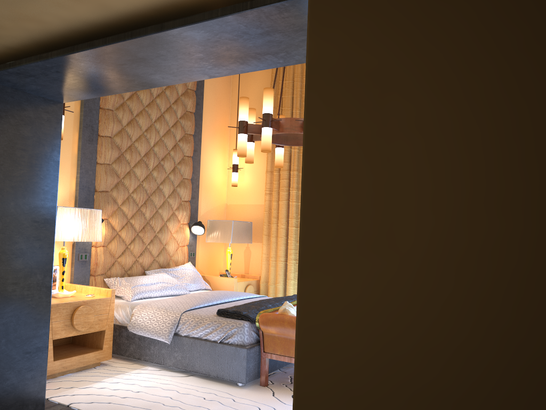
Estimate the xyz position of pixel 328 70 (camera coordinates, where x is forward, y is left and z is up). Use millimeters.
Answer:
(1008, -119, 307)

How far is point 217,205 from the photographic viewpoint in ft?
22.5

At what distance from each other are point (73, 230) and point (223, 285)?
2.42 meters

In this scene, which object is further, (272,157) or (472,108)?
(272,157)

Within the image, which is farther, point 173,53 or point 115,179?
point 115,179

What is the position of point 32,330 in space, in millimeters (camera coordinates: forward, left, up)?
(3095, 1576, -757)

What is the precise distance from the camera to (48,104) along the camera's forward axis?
3.17 m

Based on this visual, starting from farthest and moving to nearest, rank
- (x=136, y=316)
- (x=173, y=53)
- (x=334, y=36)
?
(x=136, y=316) → (x=173, y=53) → (x=334, y=36)

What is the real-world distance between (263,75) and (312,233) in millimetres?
6200

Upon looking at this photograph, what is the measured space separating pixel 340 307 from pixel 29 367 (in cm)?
285

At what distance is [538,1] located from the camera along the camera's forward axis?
0.81 m

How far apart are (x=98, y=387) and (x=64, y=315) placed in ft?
2.21

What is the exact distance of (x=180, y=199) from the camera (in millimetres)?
6042

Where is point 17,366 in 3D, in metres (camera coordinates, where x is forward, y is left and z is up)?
(3.01, 1.63, -0.96)

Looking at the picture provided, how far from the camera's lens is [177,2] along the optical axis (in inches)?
76.9

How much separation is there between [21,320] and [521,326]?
10.0 feet

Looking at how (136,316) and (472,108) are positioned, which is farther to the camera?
(136,316)

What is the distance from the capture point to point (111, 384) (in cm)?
381

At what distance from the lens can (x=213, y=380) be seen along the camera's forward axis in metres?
4.00

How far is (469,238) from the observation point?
0.85m

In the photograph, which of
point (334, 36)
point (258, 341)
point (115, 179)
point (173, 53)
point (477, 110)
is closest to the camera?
point (477, 110)

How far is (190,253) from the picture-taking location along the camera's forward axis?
6255 mm

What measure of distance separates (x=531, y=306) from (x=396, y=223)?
266 millimetres
